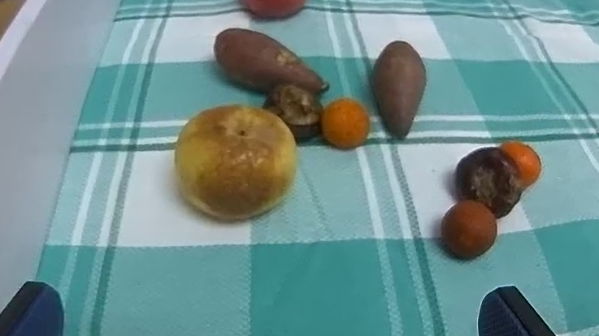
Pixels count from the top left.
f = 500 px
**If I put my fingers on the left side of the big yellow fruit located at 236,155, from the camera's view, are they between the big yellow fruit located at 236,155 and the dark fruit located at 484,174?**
no

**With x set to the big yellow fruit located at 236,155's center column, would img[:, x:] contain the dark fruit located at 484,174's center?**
yes

